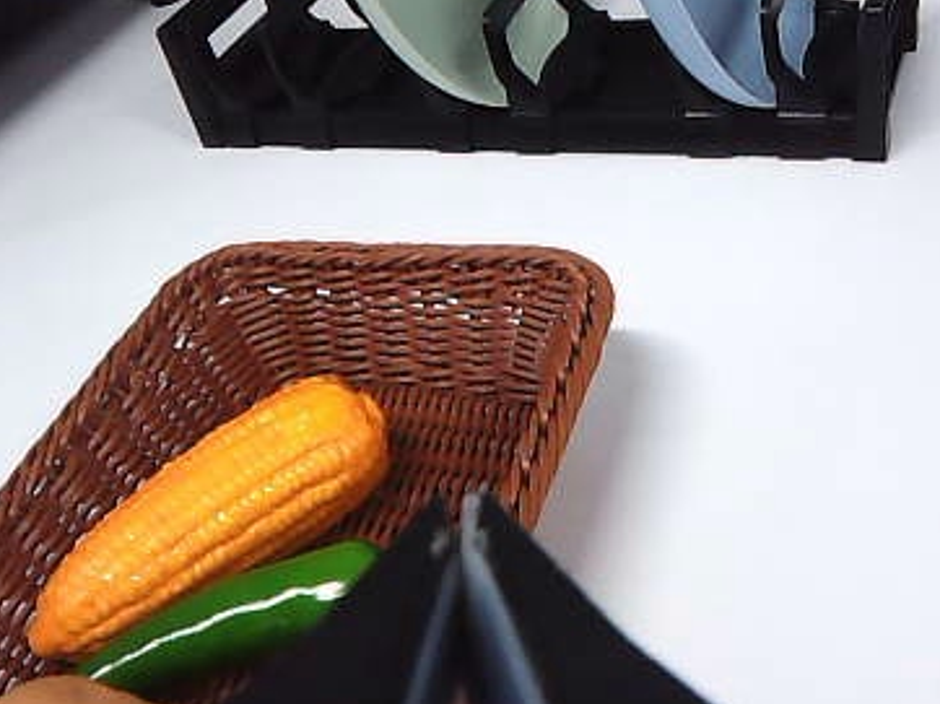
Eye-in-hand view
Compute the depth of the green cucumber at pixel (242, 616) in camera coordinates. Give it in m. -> It's about 0.376 meters away.
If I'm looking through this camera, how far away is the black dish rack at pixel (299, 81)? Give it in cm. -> Looks like 71.4 centimeters.
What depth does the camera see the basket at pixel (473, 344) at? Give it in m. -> The camera is 0.468 meters from the basket at pixel (473, 344).
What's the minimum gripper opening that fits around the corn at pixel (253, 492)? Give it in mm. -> I'd say 45 millimeters.
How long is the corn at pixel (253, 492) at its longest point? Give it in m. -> It's 0.137 meters long.
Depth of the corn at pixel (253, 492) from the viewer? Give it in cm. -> Somewhere near 40.0 centimeters.
